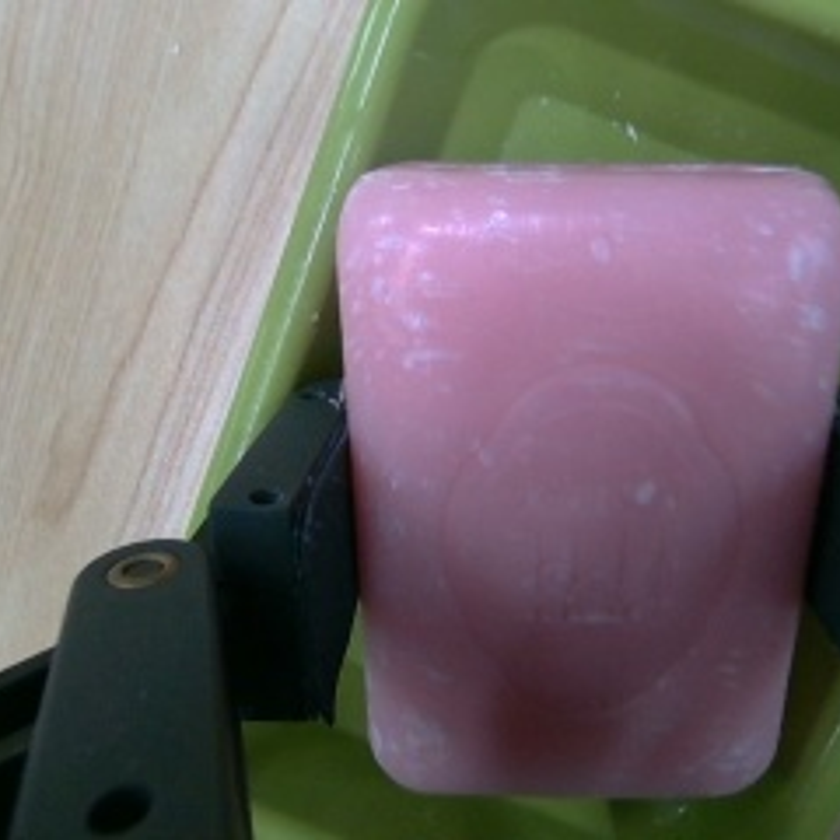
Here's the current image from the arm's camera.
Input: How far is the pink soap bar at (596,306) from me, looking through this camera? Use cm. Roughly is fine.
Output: 7 centimetres
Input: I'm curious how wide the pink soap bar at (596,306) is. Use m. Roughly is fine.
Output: 0.05 metres
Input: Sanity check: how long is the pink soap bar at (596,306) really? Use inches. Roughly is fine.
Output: 3 inches
